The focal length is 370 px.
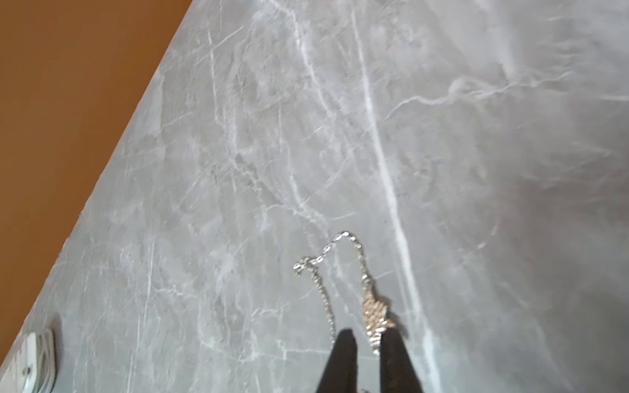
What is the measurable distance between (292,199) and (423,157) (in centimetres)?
8.3

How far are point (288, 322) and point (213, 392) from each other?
58 millimetres

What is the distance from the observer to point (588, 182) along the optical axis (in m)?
0.12

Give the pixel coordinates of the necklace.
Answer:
[375, 311]

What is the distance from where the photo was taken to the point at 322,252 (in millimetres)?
190

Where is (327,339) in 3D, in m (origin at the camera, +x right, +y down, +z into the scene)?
(0.007, 0.059, 0.176)

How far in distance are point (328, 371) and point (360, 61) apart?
0.544ft

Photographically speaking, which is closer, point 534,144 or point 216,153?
point 534,144

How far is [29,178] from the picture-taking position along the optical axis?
1.405 feet

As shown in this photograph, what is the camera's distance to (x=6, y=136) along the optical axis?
1.330ft

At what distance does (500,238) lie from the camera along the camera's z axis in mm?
133

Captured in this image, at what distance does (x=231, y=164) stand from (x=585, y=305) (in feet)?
0.71

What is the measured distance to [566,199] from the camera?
0.12m

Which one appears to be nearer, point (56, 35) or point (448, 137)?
point (448, 137)

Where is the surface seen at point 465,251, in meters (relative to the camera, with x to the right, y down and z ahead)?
(0.060, 0.020, 0.141)

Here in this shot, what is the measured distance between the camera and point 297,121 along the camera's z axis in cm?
23.0

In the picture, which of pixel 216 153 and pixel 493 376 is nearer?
pixel 493 376

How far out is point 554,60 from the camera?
132 millimetres
